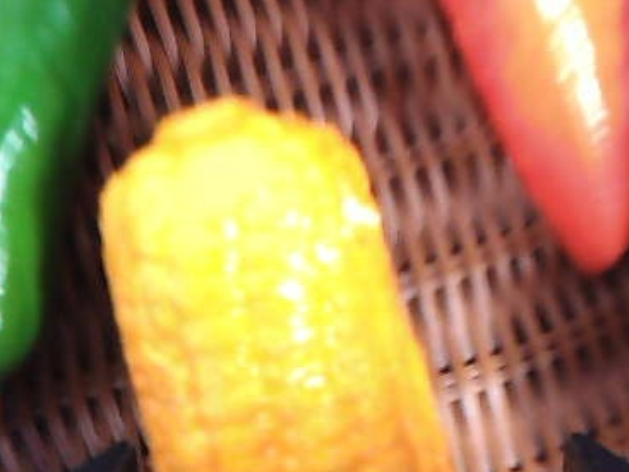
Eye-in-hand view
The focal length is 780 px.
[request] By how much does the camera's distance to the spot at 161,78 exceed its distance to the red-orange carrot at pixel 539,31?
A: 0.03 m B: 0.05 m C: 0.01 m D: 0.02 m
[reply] A
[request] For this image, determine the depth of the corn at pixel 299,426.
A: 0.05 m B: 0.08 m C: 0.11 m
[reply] C
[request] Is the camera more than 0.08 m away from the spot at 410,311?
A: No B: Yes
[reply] B
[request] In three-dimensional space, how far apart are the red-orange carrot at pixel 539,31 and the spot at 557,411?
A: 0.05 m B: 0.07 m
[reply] B
